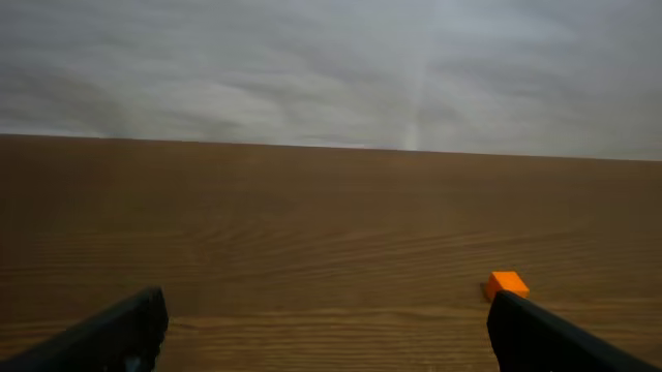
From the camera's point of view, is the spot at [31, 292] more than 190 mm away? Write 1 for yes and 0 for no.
1
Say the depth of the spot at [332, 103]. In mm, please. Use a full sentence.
From where the picture was taken, the spot at [332, 103] is about 611 mm away.
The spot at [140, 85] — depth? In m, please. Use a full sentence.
From the lens, the spot at [140, 85] is about 0.562 m away.
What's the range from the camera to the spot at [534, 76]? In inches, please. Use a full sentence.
Looking through the camera, the spot at [534, 76] is about 24.4 in away.
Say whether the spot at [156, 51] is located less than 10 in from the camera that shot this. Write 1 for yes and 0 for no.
0
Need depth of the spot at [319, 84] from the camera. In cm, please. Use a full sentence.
The range from the camera to the spot at [319, 84] is 59.1 cm.
